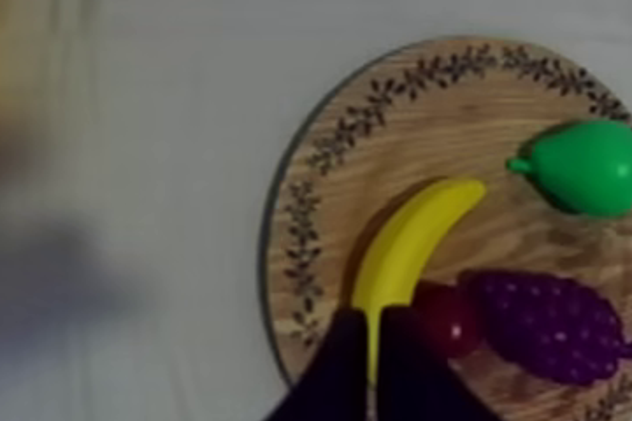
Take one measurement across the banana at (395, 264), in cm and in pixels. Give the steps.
Real size ≈ 3.7 cm
Edge pixels: (367, 248), (419, 278)
Size in the image = √((419 − 367)² + (278 − 248)²) = 60 px
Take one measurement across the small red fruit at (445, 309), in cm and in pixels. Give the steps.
Real size ≈ 4.9 cm
Edge pixels: (436, 283), (462, 356)
Size in the image = √((462 − 436)² + (356 − 283)²) = 77 px
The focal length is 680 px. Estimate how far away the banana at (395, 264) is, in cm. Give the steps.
Depth = focal length × real size ÷ size in the image = 680 × 3.7 ÷ 60 = 41.9 cm
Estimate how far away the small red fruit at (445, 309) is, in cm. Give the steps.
Depth = focal length × real size ÷ size in the image = 680 × 4.9 ÷ 77 = 43.3 cm
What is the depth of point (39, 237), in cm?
39.0
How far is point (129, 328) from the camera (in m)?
0.399
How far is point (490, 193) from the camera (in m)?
0.477
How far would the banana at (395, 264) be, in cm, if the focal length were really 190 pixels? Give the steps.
Depth = focal length × real size ÷ size in the image = 190 × 3.7 ÷ 60 = 11.7 cm
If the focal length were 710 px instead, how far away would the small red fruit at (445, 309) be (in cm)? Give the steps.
Depth = focal length × real size ÷ size in the image = 710 × 4.9 ÷ 77 = 45.2 cm
